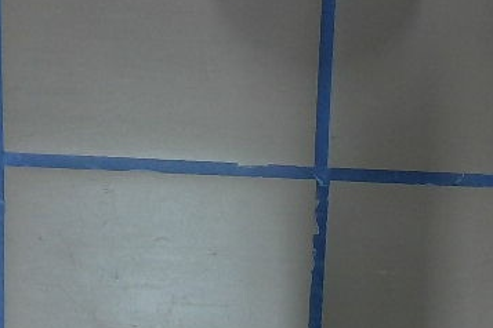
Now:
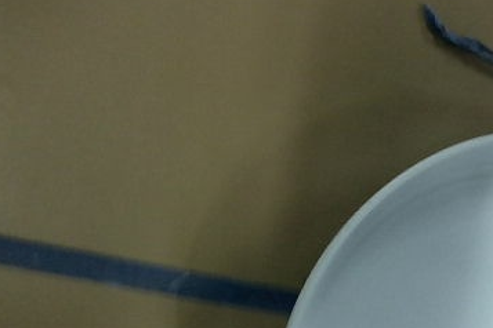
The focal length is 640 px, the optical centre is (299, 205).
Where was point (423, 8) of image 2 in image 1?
out of view
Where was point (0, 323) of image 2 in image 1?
[385, 208]
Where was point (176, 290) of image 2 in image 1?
[459, 183]
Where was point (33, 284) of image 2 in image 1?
[396, 189]
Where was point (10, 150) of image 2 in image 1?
[378, 131]
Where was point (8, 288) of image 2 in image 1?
[386, 192]
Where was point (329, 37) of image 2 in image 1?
out of view
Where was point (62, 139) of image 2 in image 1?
[398, 122]
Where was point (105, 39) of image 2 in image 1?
[410, 73]
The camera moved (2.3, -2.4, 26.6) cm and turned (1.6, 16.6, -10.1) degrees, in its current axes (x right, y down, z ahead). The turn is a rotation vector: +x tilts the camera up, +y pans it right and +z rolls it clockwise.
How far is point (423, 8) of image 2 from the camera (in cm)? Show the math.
In image 1: out of view, so can't triangulate
Estimated depth ≈ 24.5 cm
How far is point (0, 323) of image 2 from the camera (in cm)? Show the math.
In image 1: (385, 208)
Lens distortion: small
With the camera's turn undone = (385, 208) rotated by (-1.6, -16.6, 10.1) degrees = (196, 225)
Disparity in x = 196 − 0 = 196 px
Pixels from centre = 196 − 299 = -103 px
Depth = (focal length × move right − pixels from centre × move ahead) / disparity = (640 × 2.3 − (-103) × 26.6) / 196 = (1472 − (-2739.8)) / 196 = 4211.8 / 196 = 21.5 cm
